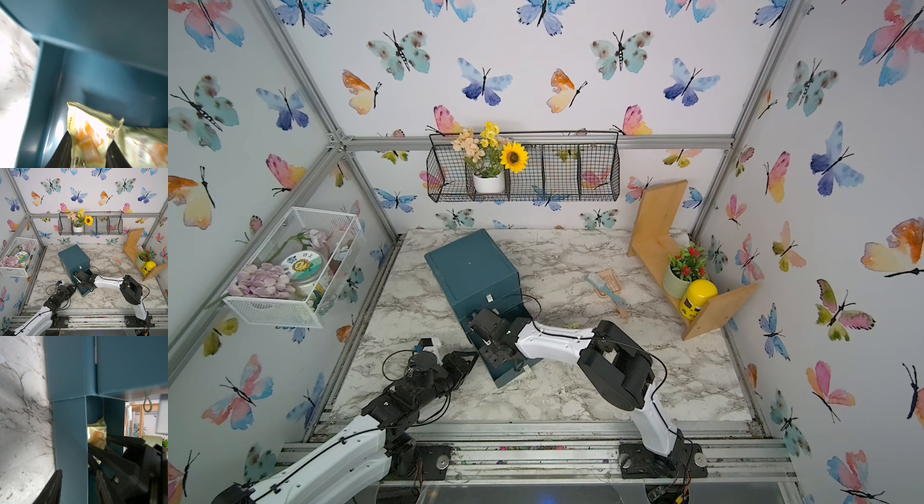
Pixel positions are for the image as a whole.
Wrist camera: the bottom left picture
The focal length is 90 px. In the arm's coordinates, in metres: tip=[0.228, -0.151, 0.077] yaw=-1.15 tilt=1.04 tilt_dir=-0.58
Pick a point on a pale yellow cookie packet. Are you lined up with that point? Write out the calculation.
Pale yellow cookie packet: pixel (97, 436)
Where the gripper would land if lowered vertically: (41, 460)
Gap right in the image ~ 0.068 m
Gap up in the image ~ 0.029 m
Image right, in the arm's axes = (cos(yaw), sin(yaw)) = (cos(-1.15), sin(-1.15)) = (0.408, -0.913)
Image up, in the arm's axes = (-sin(yaw), cos(yaw)) = (0.913, 0.408)
Move = gap right * image right + gap up * image up = 0.068 * (0.408, -0.913) + 0.029 * (0.913, 0.408) = (0.054, -0.050) m
Goal = tip + move = (0.228, -0.151) + (0.054, -0.050) = (0.282, -0.201) m
Length of the move = sqrt(0.054**2 + (-0.050)**2) = 0.074 m
Lined up (within 0.02 m)? 0.074 >= 0.02, so no
